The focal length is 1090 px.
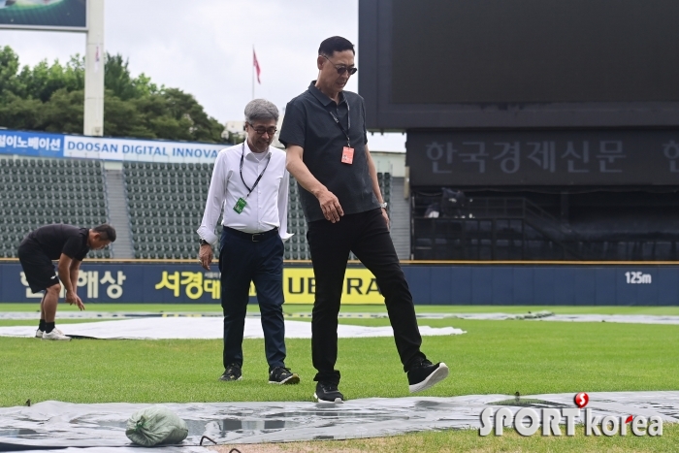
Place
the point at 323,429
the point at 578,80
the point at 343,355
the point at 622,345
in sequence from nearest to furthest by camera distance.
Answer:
the point at 323,429, the point at 343,355, the point at 622,345, the point at 578,80

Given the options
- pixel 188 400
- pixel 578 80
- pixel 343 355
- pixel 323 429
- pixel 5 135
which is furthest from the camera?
pixel 5 135

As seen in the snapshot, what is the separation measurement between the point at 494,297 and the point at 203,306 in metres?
7.06

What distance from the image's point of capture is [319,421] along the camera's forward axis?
4.84m

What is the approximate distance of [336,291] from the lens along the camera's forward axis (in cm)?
596

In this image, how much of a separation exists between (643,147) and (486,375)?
19485 millimetres

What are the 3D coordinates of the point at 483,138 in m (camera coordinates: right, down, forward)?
(3.45, -2.12, 26.09)

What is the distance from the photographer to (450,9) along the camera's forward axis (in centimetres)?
2472

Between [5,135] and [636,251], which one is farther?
[5,135]

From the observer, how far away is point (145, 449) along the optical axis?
4.02m

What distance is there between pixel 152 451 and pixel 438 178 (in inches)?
901

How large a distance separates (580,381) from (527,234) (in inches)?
815

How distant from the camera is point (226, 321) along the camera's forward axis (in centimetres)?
747

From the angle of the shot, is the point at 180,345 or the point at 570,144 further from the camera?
the point at 570,144

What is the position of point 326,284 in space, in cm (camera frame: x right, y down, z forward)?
(-7, 32, 594)

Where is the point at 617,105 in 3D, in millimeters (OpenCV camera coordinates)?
(6356, -2773, 24906)

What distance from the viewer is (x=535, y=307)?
2533 centimetres

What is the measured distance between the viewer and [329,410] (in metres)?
5.23

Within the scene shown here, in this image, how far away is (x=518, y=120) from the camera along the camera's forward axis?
2516 cm

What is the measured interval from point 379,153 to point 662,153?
1104 cm

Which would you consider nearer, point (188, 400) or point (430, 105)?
point (188, 400)

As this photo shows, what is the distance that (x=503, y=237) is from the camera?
89.9 ft

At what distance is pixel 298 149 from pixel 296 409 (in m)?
1.40
